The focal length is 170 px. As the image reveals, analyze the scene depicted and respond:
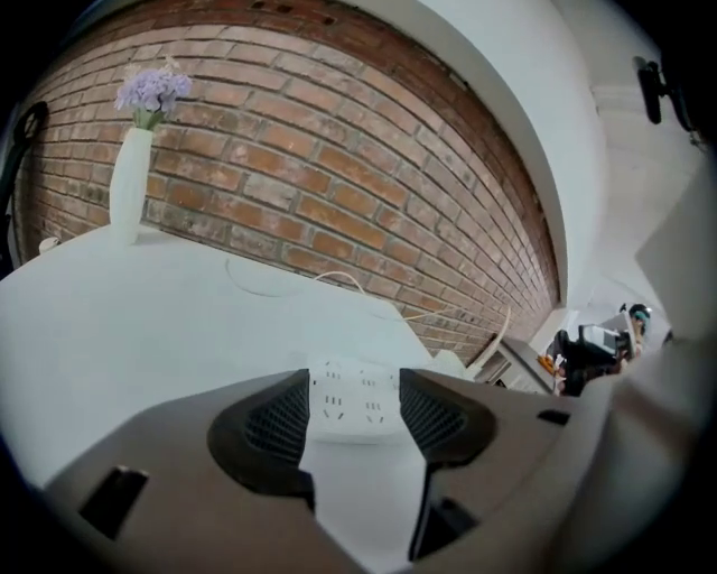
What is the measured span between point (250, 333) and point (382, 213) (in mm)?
376

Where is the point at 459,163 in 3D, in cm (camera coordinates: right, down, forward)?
(28.9, -35.7, 38.0)

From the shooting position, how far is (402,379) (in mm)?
93

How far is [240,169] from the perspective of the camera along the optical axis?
0.268 m

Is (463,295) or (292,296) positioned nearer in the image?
(292,296)

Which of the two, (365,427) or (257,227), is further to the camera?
(257,227)

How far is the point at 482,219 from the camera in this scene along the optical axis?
491 millimetres

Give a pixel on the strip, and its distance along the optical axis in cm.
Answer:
[353, 398], 15.5 cm

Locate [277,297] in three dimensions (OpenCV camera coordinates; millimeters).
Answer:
(-152, 19, 295)

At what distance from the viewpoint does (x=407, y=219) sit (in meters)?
0.423

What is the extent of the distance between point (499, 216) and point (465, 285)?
0.984 ft

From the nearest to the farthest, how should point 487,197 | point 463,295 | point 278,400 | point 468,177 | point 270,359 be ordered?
point 278,400, point 270,359, point 468,177, point 487,197, point 463,295

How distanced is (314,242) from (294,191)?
125 millimetres

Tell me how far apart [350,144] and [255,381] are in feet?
1.407

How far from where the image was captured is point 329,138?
288 mm

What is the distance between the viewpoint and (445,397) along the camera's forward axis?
2.23 inches

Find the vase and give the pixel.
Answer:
[130, 181]

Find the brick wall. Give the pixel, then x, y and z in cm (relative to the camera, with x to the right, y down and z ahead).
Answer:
(337, 169), at (-4.7, -25.7, 32.5)

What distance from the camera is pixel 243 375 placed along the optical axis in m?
0.152

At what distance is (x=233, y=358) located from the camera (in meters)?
0.161
